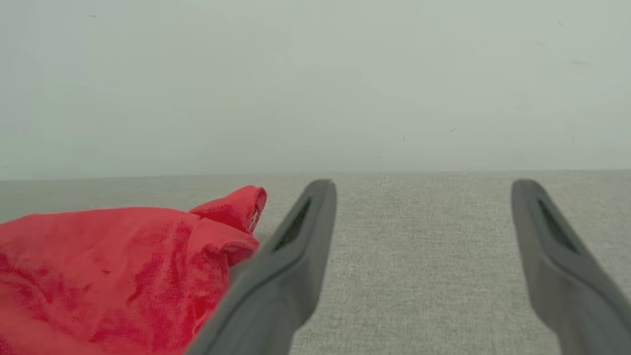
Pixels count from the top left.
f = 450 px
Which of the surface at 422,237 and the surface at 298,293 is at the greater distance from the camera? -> The surface at 422,237
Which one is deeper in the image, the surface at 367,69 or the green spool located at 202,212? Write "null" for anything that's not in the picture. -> null
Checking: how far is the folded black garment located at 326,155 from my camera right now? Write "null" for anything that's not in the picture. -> null
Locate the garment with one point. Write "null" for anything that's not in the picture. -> 20,299
